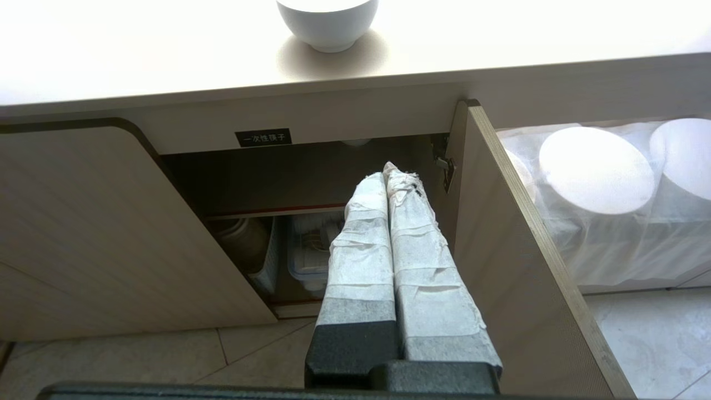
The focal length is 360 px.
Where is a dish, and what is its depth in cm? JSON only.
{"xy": [328, 22], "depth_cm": 33.9}
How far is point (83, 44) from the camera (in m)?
0.414
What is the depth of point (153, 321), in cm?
101.0
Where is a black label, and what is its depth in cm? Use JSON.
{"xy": [262, 137], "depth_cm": 45.1}
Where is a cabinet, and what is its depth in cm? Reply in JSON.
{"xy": [266, 184], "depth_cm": 82.6}
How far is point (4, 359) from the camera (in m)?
1.110
